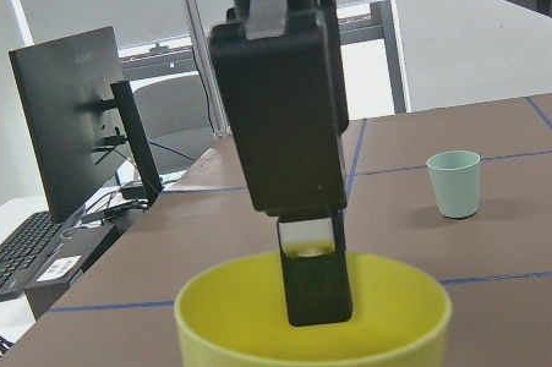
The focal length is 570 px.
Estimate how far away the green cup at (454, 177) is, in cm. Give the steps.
Actual span ≈ 10.3 cm
Edge pixels: (454, 151), (454, 217)
Apparent span = 217 − 151 = 66 px
Depth = focal length × actual span ÷ apparent span = 570 × 10.3 ÷ 66 = 89.0 cm
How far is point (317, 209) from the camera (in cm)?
16.5
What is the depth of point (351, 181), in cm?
105.8
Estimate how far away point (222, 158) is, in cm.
134.5
